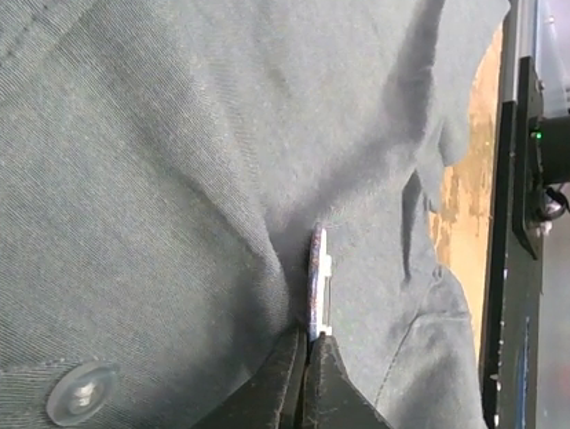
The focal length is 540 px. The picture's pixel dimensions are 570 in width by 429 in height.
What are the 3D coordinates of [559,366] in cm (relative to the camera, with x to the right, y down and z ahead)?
(30.7, 16.9, 56.2)

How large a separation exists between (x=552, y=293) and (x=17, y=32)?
1.909 feet

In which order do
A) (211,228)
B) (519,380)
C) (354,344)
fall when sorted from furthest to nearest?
(519,380), (354,344), (211,228)

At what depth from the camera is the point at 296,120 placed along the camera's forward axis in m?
0.18

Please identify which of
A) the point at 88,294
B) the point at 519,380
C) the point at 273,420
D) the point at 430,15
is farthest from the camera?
the point at 519,380

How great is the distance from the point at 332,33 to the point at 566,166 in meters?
0.35

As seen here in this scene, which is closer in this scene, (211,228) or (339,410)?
(339,410)

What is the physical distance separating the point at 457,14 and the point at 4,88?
11.91 inches

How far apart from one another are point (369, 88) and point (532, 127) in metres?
0.31

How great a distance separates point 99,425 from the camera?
11.1 cm

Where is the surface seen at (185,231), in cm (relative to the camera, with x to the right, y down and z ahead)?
(-2.5, 0.4, 13.7)

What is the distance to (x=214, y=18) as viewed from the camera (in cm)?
15.4

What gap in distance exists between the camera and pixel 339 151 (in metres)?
0.20

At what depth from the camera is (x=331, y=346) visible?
12.2cm

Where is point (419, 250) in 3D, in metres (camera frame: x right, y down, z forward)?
(0.065, 0.017, 0.254)

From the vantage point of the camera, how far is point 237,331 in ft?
0.49

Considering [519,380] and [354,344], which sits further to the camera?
[519,380]

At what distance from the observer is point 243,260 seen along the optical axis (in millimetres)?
150

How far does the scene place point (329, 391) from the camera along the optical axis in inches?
3.71

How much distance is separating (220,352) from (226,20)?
0.09 meters

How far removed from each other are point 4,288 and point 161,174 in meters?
0.04

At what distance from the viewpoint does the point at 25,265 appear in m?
0.10

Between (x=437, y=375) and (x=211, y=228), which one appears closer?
(x=211, y=228)
